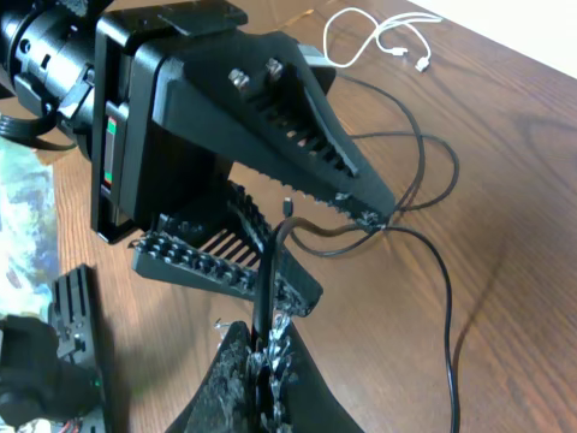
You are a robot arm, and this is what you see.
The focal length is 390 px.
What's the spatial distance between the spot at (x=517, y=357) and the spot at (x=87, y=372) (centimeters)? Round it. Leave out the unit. 47
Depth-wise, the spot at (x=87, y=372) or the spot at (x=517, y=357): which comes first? spot at (x=517, y=357)
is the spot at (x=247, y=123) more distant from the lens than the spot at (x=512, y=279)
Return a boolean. False
